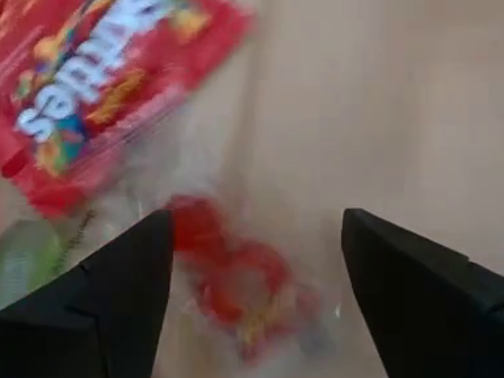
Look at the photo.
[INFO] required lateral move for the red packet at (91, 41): Left
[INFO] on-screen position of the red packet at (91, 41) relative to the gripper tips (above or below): Above
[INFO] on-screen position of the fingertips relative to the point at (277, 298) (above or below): Above
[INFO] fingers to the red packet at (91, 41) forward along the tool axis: 25 mm
